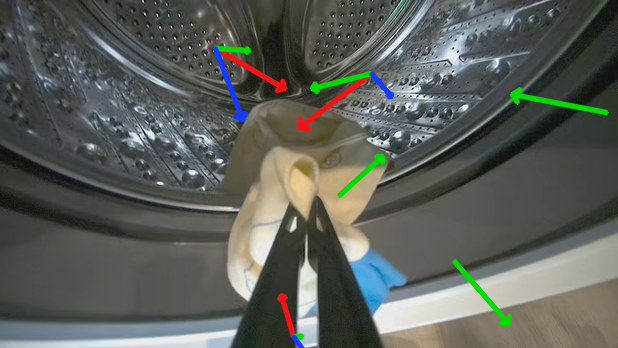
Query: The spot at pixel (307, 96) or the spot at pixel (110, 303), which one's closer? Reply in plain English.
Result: The spot at pixel (110, 303), by the look of it.
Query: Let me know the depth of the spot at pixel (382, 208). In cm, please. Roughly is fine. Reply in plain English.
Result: 15 cm.
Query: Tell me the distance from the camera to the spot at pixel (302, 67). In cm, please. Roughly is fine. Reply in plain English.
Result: 35 cm or so.
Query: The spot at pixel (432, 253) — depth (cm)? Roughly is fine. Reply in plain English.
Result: About 12 cm.
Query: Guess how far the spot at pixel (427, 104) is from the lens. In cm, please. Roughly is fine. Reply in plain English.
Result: 26 cm or so.
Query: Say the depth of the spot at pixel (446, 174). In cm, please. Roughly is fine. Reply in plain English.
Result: 13 cm.
